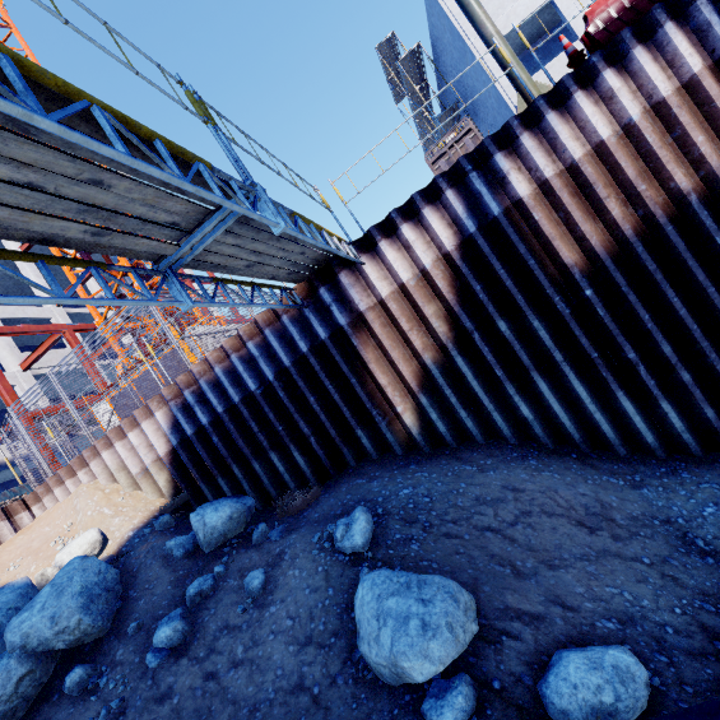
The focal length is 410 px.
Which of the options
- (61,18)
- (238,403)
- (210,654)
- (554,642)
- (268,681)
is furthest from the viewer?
(238,403)

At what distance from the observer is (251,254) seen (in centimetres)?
591

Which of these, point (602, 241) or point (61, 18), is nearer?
point (61, 18)

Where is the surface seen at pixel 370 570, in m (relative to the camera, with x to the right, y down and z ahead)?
(0.15, 2.91, 5.58)

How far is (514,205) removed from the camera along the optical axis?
23.8 feet

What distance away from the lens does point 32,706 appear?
5.84 m

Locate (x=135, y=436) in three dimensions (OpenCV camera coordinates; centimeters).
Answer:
(-539, 185, 996)

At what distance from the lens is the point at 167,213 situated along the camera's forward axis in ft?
13.3

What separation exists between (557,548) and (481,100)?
76.5ft

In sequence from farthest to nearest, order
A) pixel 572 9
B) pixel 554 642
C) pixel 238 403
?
pixel 572 9, pixel 238 403, pixel 554 642

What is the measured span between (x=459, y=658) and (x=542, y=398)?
4.61 m

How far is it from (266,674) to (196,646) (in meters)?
1.37

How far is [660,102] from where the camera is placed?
21.2ft

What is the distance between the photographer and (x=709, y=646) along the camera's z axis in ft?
14.4

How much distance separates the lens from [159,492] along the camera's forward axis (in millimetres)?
10088

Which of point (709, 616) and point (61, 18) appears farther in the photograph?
point (709, 616)

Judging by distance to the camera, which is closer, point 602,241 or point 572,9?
point 602,241

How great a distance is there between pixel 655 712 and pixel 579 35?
23.1 meters

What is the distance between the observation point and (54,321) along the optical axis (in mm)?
25050

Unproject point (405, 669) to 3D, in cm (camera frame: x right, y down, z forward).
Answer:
(44, 290, 377)

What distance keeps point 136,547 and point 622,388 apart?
32.0 ft

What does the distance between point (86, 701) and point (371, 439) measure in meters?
5.71

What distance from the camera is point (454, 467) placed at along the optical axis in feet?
24.1
